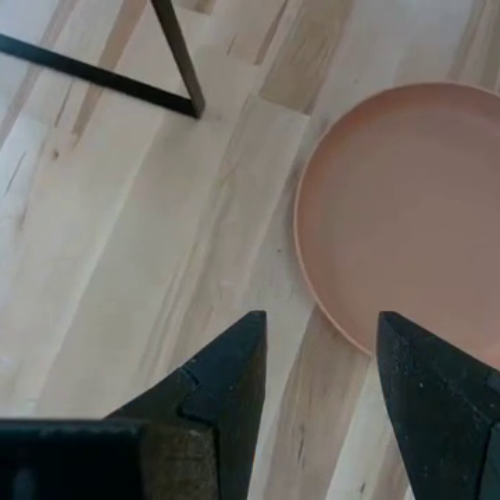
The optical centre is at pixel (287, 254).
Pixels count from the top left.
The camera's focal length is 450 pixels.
**Question:** With x right, y down, z forward as the camera axes, give the position of the brace relative to the gripper's fingertips in centimeters.
**Answer:** [-6.4, -11.6, 11.7]

